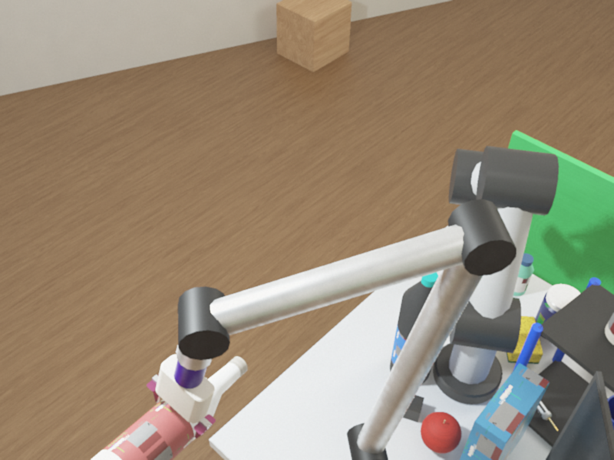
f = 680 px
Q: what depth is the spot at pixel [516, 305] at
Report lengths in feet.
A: 4.2 ft
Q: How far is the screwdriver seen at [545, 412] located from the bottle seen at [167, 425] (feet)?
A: 2.6 ft
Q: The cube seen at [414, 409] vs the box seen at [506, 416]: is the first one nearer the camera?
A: no
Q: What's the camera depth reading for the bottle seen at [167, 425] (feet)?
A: 3.2 ft
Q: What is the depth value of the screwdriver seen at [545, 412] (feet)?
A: 4.5 ft
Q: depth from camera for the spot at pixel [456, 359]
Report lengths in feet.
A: 4.6 ft
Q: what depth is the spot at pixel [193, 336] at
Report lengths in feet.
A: 2.7 ft
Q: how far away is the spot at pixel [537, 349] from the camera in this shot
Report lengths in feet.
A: 4.9 ft
